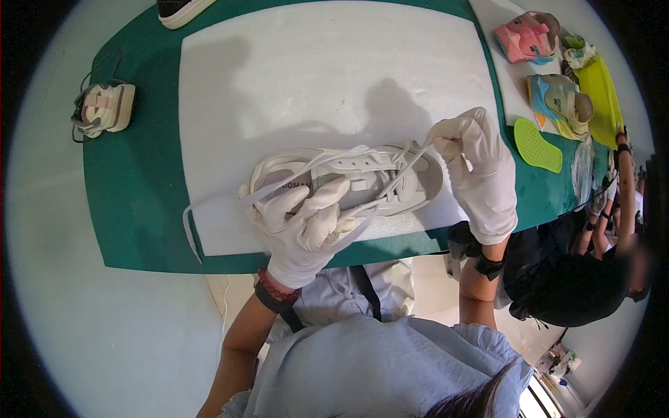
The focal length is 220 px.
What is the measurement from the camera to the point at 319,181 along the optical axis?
9.09 inches

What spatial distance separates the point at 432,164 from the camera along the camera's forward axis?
0.772ft

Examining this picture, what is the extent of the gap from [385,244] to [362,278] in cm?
14.9

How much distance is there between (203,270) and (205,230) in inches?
3.07

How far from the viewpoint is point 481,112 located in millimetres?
151

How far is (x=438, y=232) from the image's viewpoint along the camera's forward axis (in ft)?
1.034

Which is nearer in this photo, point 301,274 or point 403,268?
point 301,274

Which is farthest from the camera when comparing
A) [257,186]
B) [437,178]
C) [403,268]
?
[403,268]

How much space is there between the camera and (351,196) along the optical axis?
9.40 inches

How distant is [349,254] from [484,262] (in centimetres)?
19.5

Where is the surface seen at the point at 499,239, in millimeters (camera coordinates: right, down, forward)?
(170, 32, 170)

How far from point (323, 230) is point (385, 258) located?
171 millimetres

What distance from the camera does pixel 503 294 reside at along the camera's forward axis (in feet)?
2.157

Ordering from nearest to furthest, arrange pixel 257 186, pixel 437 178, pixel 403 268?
pixel 257 186
pixel 437 178
pixel 403 268

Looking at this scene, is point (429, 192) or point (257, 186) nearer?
point (257, 186)

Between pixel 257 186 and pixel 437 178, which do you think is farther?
pixel 437 178

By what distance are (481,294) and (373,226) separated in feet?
0.706

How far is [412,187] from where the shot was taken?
0.237m

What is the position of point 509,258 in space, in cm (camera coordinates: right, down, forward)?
(66.8, 19.1, 59.1)

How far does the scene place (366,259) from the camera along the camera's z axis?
1.052 ft

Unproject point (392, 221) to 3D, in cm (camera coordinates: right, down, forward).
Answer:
(8.3, 2.0, 29.5)

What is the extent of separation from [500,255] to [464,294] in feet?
0.455

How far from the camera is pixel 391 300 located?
16.43 inches
